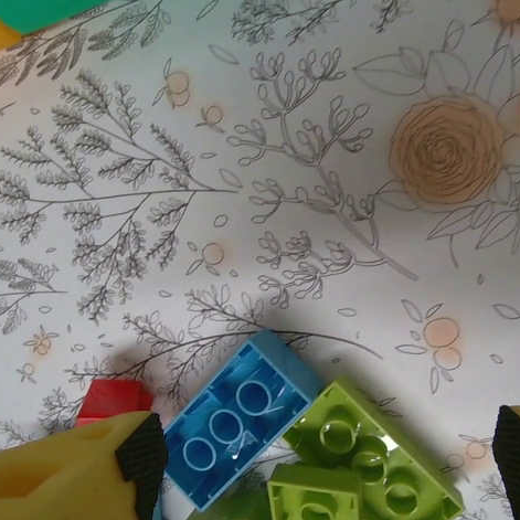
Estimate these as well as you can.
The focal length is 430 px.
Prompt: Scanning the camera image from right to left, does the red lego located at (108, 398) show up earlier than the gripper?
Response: no

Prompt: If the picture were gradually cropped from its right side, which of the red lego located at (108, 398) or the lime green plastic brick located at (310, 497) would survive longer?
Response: the red lego

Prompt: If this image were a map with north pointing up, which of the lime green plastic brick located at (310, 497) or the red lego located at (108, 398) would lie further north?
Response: the red lego

